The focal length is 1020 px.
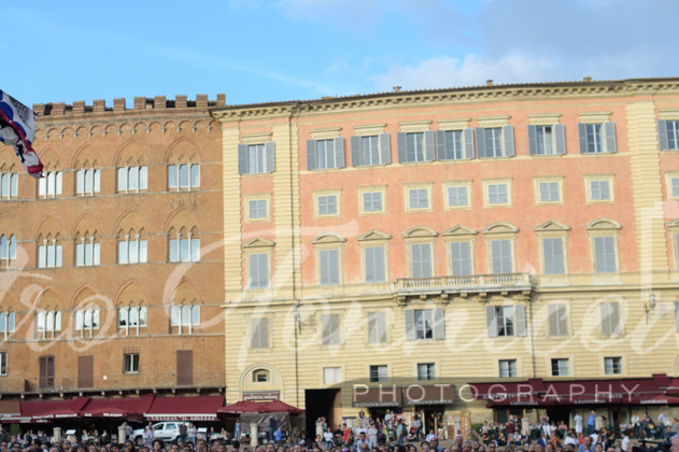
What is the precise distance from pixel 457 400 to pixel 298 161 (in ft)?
45.7

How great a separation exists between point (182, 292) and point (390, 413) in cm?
1230

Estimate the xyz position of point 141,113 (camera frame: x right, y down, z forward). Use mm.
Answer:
(-10304, -5814, 52888)

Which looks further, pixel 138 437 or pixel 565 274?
pixel 565 274

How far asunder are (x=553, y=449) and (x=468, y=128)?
28.4 meters

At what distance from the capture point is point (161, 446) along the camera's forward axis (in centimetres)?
2434

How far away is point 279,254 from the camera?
49.4 m

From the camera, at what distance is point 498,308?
4809 cm

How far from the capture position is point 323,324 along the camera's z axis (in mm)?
48162

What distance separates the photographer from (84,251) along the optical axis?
2034 inches

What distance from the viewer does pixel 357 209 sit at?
4971 cm

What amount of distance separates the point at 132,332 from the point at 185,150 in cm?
978

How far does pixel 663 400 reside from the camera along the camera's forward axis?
44.6 metres

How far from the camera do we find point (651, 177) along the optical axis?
49589 millimetres

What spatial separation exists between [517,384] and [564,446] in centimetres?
2222

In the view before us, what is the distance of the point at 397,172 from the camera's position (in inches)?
1969

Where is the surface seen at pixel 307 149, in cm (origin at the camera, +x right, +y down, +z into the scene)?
(-164, -373, 5053)

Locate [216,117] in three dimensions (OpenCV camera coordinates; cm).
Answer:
(-628, -546, 5213)

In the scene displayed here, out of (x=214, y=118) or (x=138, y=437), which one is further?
(x=214, y=118)

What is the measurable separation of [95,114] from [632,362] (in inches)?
1145

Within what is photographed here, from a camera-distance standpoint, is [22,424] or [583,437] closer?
[583,437]
